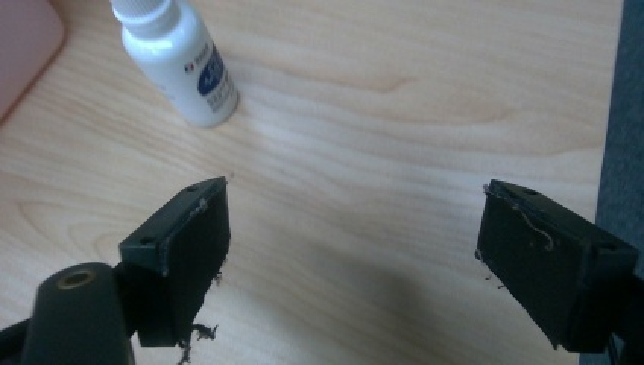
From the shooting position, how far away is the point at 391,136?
0.516ft

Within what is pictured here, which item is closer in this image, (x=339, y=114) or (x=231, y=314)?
(x=231, y=314)

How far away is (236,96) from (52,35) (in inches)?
4.48

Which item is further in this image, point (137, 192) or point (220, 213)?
point (137, 192)

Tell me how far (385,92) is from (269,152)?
2.56 inches

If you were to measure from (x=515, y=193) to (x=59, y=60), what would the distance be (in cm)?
23.5

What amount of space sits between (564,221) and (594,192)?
9.9 cm

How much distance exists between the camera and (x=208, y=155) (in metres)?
0.16

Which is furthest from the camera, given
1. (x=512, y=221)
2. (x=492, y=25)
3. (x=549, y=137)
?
(x=492, y=25)

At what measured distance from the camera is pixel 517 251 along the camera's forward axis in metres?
0.08

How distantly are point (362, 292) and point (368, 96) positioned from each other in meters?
0.09

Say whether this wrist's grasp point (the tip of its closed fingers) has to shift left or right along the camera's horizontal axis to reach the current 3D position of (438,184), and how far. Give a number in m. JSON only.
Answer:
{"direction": "right", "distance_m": 0.043}

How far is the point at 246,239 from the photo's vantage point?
0.473 ft

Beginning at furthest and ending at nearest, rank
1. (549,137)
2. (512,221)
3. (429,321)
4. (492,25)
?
1. (492,25)
2. (549,137)
3. (429,321)
4. (512,221)

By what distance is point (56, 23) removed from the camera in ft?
0.60

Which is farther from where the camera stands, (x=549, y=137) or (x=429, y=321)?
(x=549, y=137)

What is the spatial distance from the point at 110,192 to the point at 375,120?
13.2cm

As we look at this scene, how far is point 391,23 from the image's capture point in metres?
0.18

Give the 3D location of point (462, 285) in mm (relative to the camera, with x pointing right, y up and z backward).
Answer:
(57, -41, -132)

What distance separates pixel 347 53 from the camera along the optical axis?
175 mm

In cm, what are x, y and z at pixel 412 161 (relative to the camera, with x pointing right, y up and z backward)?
(4.2, 0.9, -15.2)

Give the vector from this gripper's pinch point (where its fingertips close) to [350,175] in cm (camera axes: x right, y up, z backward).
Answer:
(0.4, 0.9, -3.9)

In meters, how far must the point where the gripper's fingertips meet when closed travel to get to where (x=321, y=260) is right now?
0.04

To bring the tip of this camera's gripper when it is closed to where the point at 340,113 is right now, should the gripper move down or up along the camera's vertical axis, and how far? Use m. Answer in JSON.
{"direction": "up", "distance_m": 0.040}

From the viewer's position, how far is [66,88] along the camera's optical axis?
0.588 ft

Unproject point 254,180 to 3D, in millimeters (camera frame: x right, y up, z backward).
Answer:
(-31, 1, -154)

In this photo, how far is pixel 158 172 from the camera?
0.518 ft
